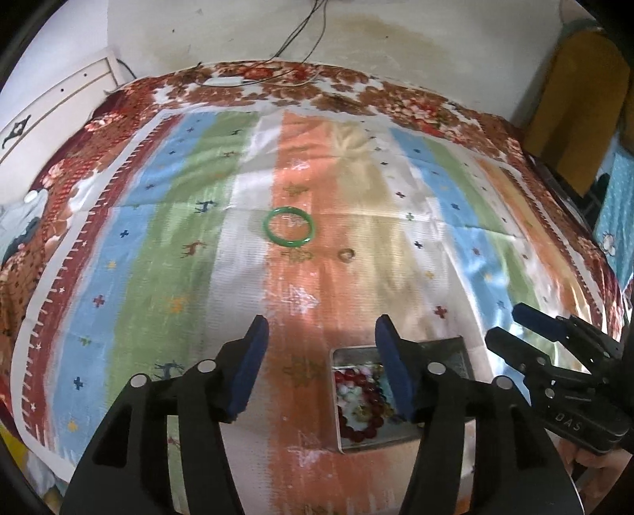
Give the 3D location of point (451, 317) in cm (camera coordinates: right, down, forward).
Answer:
(17.8, 7.6, 29.5)

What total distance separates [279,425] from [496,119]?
54.32 inches

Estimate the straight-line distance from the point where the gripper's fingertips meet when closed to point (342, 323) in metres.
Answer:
0.146

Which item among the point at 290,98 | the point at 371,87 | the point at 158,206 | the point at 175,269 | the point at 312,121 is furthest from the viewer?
the point at 371,87

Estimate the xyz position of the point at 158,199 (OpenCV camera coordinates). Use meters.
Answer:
(-0.268, -0.102, 0.327)

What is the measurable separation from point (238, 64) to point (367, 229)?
35.03 inches

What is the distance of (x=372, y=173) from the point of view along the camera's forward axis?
45.7 centimetres

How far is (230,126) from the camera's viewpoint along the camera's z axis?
490 millimetres

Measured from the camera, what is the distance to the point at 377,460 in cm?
17.6

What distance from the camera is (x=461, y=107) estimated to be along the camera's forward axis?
0.837m

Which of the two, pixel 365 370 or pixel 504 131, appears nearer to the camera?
pixel 365 370

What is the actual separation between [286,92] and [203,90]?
0.294 metres

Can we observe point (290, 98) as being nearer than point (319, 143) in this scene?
No

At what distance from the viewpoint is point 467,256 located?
375 mm

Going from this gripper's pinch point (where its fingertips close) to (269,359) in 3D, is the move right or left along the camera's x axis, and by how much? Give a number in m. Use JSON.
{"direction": "left", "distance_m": 0.053}

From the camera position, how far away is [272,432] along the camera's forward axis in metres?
0.183

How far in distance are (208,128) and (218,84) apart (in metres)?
0.344

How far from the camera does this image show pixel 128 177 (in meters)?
0.348

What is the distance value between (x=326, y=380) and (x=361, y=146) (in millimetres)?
494

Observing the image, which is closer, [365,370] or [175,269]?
[365,370]

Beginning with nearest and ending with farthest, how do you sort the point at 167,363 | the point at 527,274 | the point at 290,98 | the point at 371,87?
the point at 167,363 → the point at 527,274 → the point at 290,98 → the point at 371,87

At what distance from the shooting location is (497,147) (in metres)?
0.781

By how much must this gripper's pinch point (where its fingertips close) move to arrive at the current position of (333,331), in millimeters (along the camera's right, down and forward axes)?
(13, 43, 133)

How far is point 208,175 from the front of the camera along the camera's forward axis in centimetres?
37.6

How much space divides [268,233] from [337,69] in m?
0.840

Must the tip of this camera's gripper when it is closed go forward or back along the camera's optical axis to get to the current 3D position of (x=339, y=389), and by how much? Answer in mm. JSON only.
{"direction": "forward", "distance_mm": 89}

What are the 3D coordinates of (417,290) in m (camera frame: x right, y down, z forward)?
(0.131, 0.040, 0.315)
